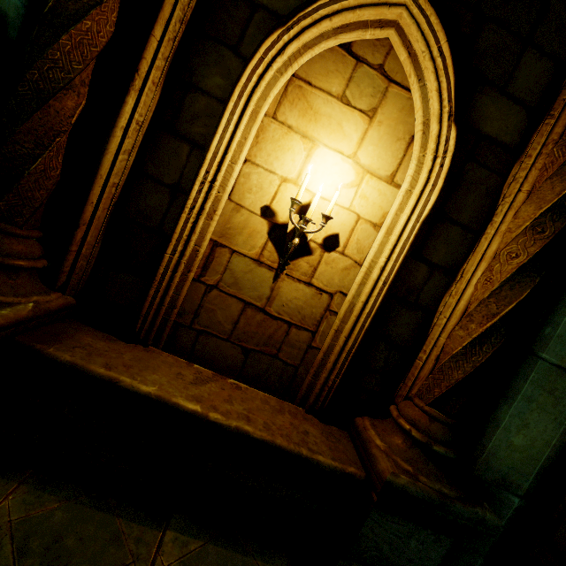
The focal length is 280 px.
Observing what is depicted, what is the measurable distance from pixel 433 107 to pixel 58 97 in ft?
10.4

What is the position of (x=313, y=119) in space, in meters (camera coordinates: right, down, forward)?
(0.30, -1.61, 2.80)

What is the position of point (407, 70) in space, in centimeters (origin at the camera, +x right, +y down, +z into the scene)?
(121, -207, 276)

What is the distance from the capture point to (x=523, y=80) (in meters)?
2.66

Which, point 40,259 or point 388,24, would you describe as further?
point 388,24

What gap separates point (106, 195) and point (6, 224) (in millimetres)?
742

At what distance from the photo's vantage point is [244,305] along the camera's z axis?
9.90ft

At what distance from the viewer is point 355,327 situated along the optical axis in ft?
9.56

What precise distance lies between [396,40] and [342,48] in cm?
50

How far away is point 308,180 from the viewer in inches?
108

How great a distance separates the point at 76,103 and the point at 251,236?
5.79 feet

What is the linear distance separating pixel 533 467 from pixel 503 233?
7.06 feet

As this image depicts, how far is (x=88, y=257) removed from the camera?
2629 mm

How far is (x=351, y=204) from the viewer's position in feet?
9.62

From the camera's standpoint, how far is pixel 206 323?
302cm

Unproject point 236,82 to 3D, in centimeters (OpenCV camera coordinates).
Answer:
(-40, -174, 246)

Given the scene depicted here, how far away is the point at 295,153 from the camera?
283 cm

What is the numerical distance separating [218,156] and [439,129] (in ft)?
6.86

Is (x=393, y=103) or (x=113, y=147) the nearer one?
(x=113, y=147)

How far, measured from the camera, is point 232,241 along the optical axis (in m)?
2.93

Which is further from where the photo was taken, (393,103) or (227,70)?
(393,103)
